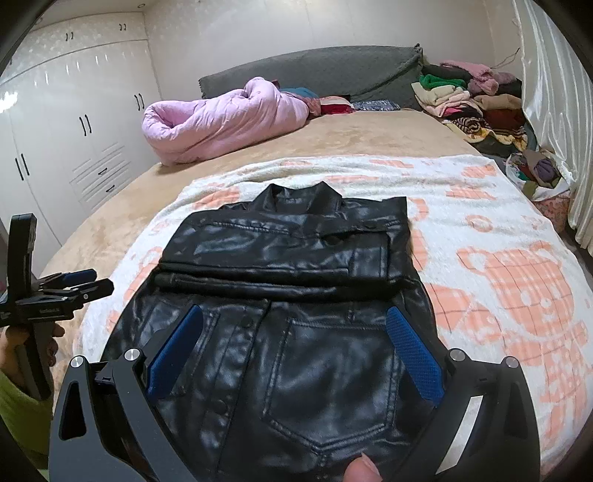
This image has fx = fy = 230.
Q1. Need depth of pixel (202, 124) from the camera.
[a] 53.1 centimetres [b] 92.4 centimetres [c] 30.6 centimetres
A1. [b]

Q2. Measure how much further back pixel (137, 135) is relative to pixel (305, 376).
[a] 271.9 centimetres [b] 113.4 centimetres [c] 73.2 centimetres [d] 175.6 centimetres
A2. [d]

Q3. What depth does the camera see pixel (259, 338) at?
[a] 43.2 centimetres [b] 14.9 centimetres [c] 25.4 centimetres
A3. [c]

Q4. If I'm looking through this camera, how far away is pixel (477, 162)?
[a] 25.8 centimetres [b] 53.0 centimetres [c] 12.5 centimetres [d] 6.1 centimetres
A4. [b]

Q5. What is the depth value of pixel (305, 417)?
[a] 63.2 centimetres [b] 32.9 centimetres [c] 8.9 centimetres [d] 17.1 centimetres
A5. [d]

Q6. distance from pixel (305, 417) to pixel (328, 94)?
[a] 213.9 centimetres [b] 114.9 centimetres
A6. [a]

